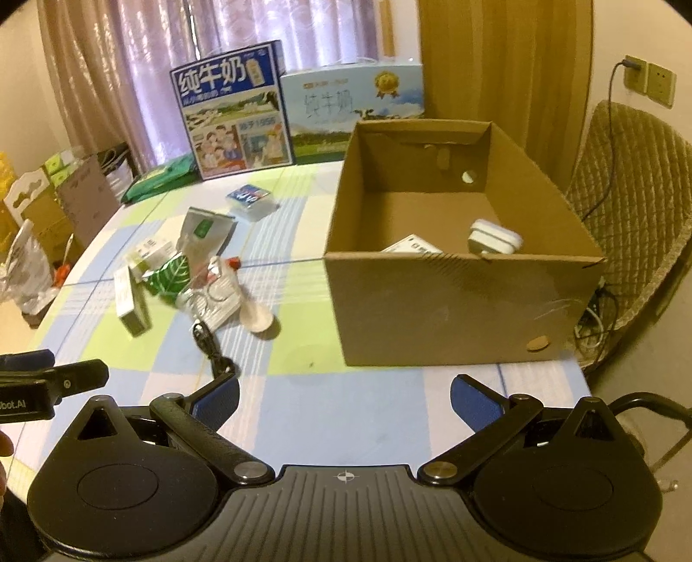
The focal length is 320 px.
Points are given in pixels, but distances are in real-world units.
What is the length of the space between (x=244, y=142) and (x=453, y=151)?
0.423 metres

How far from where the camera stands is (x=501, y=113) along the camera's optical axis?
0.661 m

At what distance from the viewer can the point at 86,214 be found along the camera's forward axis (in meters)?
1.013

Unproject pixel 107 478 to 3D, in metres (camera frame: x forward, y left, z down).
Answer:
(0.043, 0.046, 0.035)

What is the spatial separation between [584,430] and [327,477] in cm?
7.2

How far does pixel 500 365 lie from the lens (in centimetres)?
28.1

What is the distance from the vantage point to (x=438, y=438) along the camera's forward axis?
0.242 m

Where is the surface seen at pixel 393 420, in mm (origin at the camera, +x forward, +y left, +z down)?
(259, -41, 103)

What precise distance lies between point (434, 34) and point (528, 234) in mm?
556

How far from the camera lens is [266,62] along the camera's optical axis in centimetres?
48.0

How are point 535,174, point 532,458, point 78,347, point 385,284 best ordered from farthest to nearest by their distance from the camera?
point 78,347 > point 535,174 > point 385,284 > point 532,458

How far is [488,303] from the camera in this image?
22.4cm

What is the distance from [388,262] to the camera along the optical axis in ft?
0.680

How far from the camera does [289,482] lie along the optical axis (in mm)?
53

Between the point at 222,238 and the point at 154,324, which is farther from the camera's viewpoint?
the point at 222,238

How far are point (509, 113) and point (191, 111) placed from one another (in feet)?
2.487

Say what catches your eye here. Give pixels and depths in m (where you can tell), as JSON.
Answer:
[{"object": "white charger", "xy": [495, 235], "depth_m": 0.319}, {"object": "open cardboard box", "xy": [454, 302], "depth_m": 0.227}, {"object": "small white packet", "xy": [412, 245]}, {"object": "quilted chair", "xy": [626, 207]}]

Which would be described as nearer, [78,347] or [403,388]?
[403,388]
